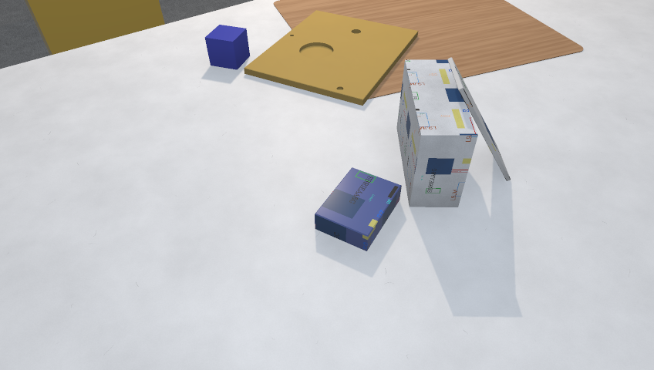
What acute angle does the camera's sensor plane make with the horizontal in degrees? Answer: 46
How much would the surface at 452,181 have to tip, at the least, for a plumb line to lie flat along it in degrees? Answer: 0
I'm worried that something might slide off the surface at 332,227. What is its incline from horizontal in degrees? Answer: 90
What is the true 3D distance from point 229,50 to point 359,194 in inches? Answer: 12
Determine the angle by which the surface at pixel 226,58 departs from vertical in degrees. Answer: 0
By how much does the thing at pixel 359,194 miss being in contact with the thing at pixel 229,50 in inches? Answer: 10
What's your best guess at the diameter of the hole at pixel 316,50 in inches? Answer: 2
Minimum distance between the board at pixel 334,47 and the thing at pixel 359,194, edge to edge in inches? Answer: 5
